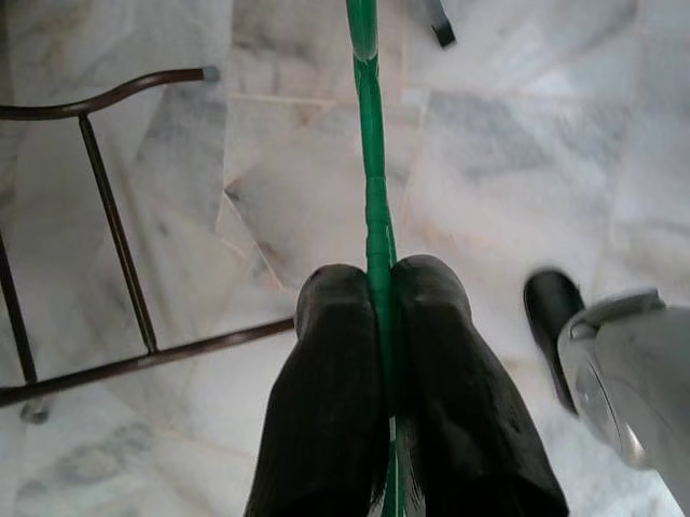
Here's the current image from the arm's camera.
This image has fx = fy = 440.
Input: I need to know if the spot at pixel 221,97 is closer than 40 cm to the camera.
Output: no
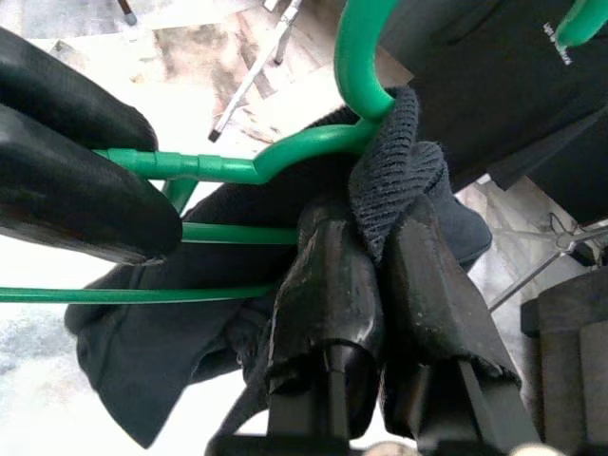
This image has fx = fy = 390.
Input: I need to know if the spot at pixel 124,197 is closer than 14 cm to the camera.
Output: yes
